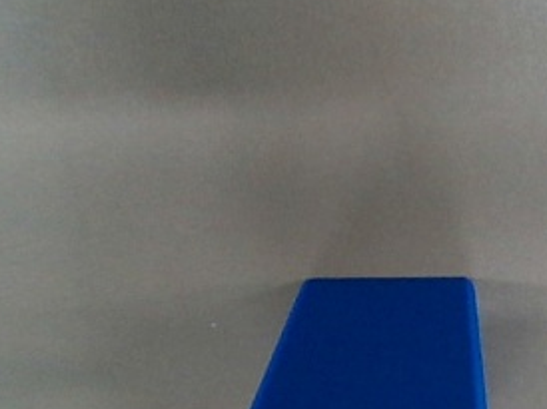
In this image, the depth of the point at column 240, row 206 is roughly 0.200 meters.
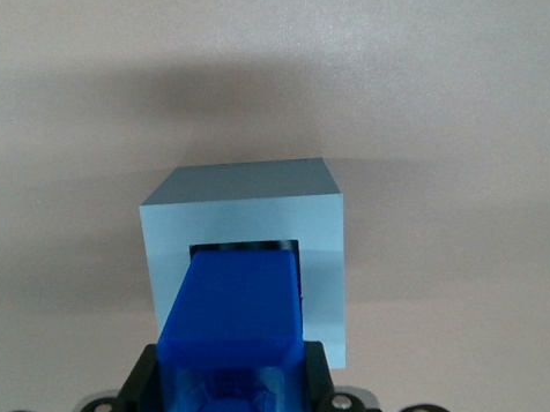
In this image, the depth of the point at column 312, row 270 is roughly 0.206 meters.
